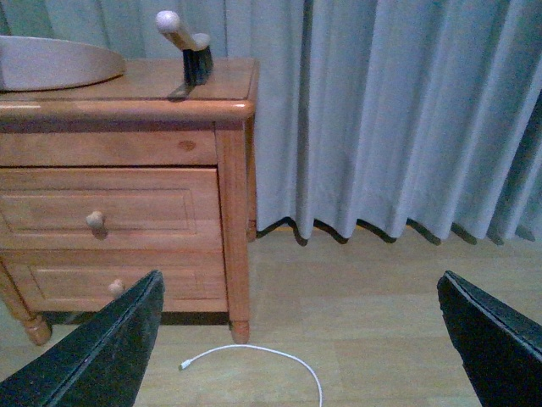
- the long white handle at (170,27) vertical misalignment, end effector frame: Up 5.4cm
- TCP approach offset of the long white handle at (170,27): 41.0cm
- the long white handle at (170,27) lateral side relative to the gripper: Left
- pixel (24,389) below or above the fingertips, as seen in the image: Below
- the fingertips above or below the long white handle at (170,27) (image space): Below
